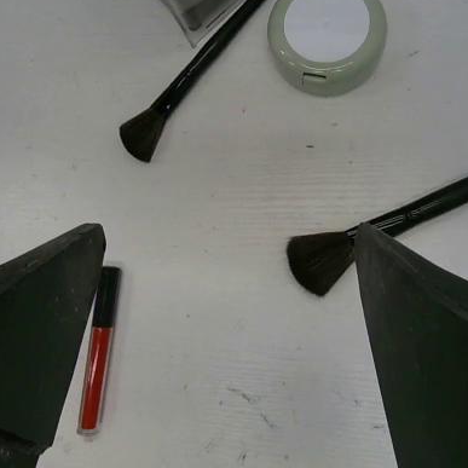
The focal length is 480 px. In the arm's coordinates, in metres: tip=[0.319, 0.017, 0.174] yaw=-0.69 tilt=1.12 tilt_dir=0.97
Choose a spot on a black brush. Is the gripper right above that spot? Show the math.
Black brush: at (318, 256)
Going straight down, the gripper lands at: (279, 265)
Error right in the image: about 0.025 m
Error up in the image: about 0.005 m
Image right, in the arm's axes = (cos(yaw), sin(yaw)) = (cos(-0.69), sin(-0.69)) = (0.771, -0.637)
Image up, in the arm's axes = (-sin(yaw), cos(yaw)) = (0.637, 0.771)
Move = error right * image right + error up * image up = 0.025 * (0.771, -0.637) + 0.005 * (0.637, 0.771) = (0.022, -0.012) m
Target = tip + move = (0.319, 0.017) + (0.022, -0.012) = (0.341, 0.005) m
Distance to move = sqrt(0.022^2 + (-0.012)^2) = 0.025 m
Lined up (within 0.02 m)? 0.025 >= 0.02, so no
